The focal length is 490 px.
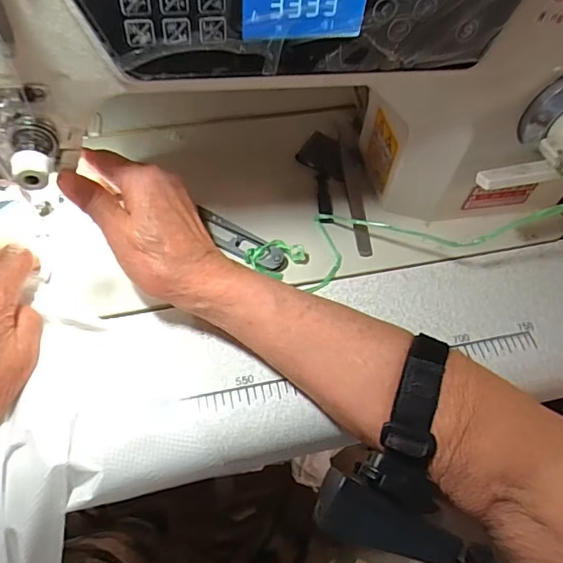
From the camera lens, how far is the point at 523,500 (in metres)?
0.24

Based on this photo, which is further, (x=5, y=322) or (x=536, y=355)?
(x=536, y=355)

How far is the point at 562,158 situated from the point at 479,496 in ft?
0.67

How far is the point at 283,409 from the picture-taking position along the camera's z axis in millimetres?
307

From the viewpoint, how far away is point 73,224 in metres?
0.36

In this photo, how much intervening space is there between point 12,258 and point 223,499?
0.61 m

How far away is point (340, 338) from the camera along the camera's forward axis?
276 mm

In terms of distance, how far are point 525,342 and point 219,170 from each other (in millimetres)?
264

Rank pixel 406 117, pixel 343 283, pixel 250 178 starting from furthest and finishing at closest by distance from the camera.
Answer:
pixel 250 178
pixel 343 283
pixel 406 117

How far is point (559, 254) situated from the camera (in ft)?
1.22

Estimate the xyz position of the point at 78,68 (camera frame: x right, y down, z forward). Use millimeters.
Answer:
(-95, -100, 231)

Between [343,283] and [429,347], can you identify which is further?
[343,283]

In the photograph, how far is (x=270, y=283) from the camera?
0.30 m

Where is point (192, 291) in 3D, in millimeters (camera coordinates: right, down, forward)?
(-53, 6, 295)

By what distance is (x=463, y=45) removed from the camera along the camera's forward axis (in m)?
0.25

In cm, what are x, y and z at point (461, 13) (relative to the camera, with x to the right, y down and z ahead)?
(8.6, -12.8, 23.7)

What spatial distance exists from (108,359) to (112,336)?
1.7 centimetres

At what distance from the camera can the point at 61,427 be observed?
0.921 ft

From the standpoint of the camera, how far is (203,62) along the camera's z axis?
0.23 metres

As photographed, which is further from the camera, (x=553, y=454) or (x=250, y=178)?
(x=250, y=178)

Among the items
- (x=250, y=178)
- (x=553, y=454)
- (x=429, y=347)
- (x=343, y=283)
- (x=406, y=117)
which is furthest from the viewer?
(x=250, y=178)

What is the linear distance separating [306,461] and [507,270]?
9.79 inches

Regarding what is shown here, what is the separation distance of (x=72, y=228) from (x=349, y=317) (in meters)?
0.22
